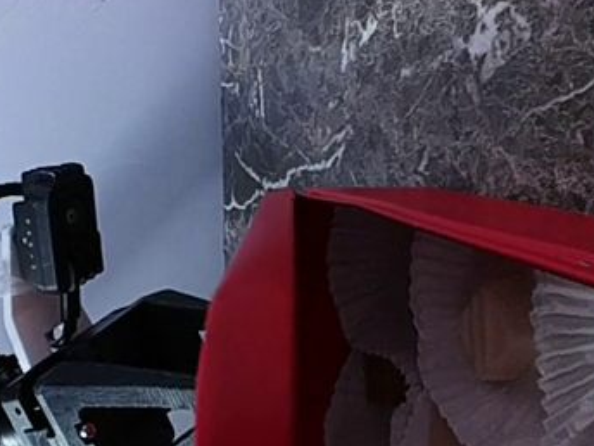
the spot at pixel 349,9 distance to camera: 292 millimetres
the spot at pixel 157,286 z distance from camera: 610 millimetres
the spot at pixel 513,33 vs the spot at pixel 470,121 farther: the spot at pixel 470,121
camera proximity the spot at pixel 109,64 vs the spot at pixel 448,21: the spot at pixel 448,21
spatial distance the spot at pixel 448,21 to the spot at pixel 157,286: 468 millimetres
